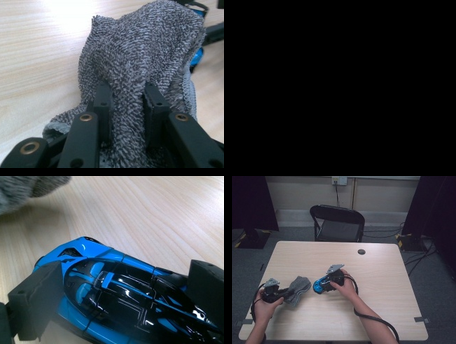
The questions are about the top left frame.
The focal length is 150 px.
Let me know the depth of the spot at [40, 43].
About 179 millimetres.
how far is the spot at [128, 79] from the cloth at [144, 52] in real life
About 20 millimetres.
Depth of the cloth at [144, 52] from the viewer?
About 93 millimetres.
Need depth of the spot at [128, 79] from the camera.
About 90 millimetres.
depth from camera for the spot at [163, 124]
About 75 millimetres.
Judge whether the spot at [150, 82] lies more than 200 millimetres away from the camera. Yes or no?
No.
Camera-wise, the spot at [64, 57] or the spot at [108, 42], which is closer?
The spot at [108, 42].
